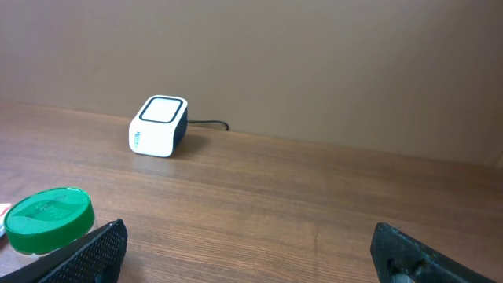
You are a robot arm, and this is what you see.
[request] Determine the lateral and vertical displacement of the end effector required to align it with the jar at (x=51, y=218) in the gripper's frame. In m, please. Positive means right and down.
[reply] (-0.176, 0.085)
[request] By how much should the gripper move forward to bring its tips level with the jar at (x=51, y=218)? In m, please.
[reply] 0.101
